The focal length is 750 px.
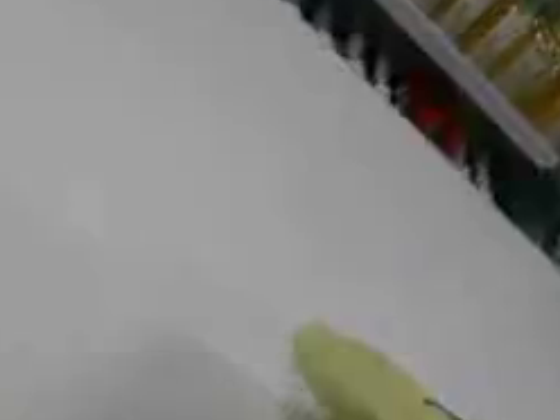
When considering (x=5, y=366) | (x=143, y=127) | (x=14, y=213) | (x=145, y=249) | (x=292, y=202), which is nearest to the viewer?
(x=5, y=366)

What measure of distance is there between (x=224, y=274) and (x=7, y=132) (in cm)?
9.5

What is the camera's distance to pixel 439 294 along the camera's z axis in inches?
17.24

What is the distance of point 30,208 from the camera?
255 mm

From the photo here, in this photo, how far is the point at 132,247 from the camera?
0.907 ft

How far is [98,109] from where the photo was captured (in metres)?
0.32

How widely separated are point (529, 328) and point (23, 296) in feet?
1.26

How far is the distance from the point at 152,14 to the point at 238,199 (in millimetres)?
125

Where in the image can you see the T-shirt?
[362, 400]

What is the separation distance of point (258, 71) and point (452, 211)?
186mm

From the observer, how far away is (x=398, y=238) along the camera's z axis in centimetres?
44.9

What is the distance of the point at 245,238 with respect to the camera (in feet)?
1.09

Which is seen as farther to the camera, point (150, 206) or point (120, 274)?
point (150, 206)

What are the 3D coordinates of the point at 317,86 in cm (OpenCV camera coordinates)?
(2.6, -8.2, 50.9)

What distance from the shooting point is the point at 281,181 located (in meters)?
0.39

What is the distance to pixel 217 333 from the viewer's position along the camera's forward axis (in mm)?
277

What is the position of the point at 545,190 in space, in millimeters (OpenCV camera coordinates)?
(504, -36, 1375)
